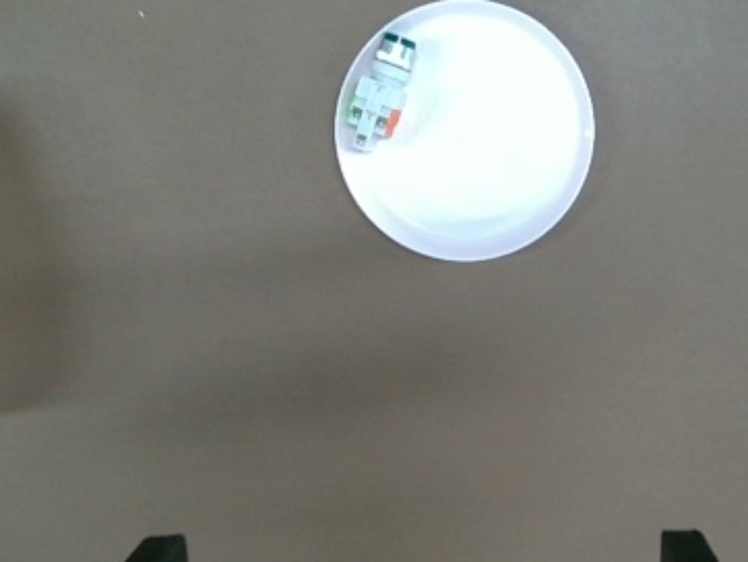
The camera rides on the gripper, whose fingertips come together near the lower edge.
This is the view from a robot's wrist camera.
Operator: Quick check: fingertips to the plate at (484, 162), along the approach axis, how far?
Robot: 43.5 centimeters.
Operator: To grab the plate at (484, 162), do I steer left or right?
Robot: Should be right.
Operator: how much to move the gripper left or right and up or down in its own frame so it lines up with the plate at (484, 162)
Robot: It's 2.0 centimeters right and 8.0 centimeters up in the gripper's frame.
